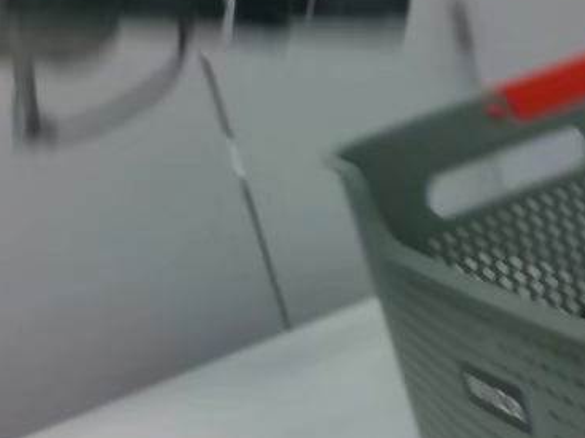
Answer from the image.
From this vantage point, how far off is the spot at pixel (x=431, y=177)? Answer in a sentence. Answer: Measured from the camera, the spot at pixel (x=431, y=177) is 56.3 cm away.
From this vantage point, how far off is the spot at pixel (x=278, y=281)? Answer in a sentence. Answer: Measured from the camera, the spot at pixel (x=278, y=281) is 92.4 cm away.
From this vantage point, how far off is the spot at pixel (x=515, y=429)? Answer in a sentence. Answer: Measured from the camera, the spot at pixel (x=515, y=429) is 39.8 cm away.
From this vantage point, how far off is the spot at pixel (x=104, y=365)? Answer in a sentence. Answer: Measured from the camera, the spot at pixel (x=104, y=365) is 90.7 cm away.
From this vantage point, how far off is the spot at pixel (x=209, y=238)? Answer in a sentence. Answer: Measured from the camera, the spot at pixel (x=209, y=238) is 90.0 cm away.
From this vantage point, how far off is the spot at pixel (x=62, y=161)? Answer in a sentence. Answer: Measured from the camera, the spot at pixel (x=62, y=161) is 85.7 cm away.
